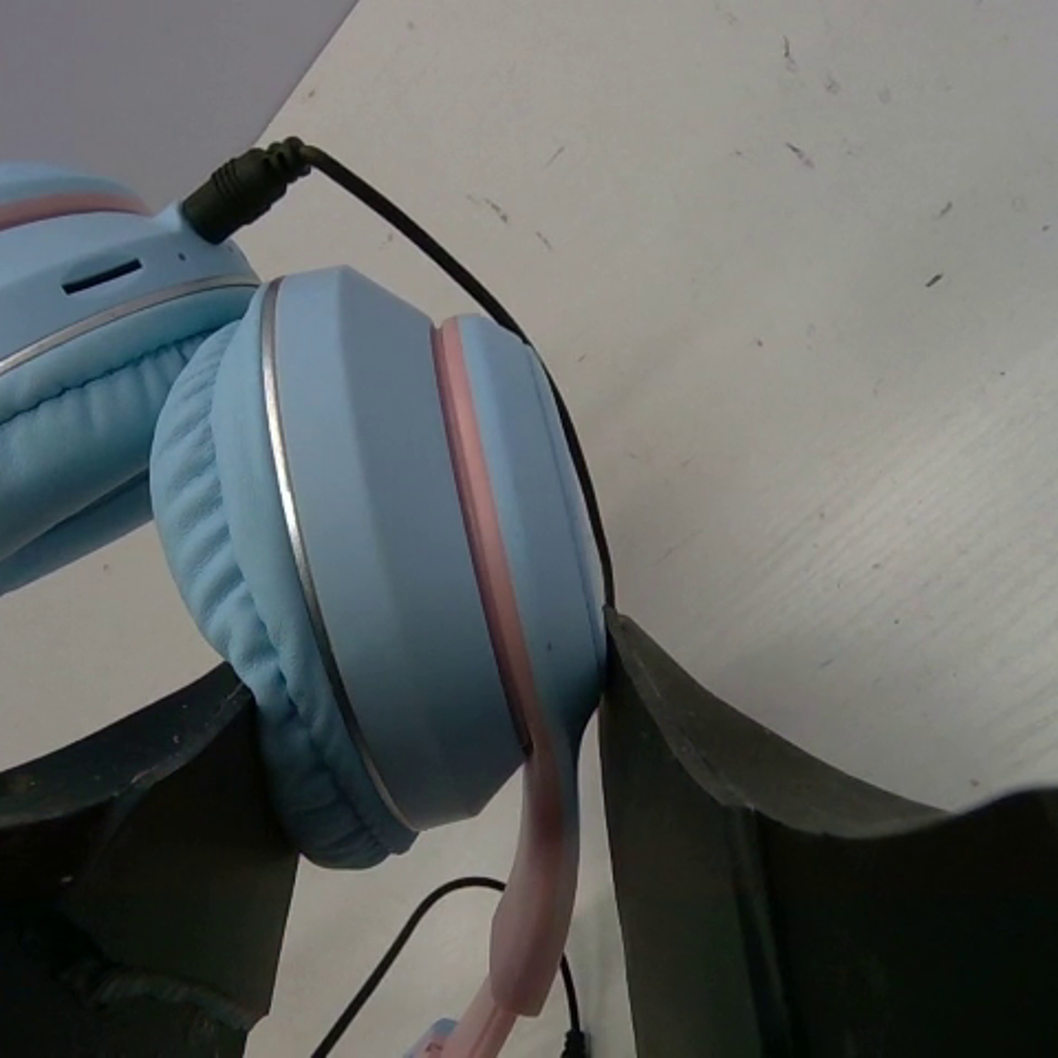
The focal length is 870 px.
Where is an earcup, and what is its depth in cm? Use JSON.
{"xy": [217, 497], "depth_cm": 10.6}
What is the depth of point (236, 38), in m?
0.49
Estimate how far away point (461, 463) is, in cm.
10.9
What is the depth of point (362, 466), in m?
0.10
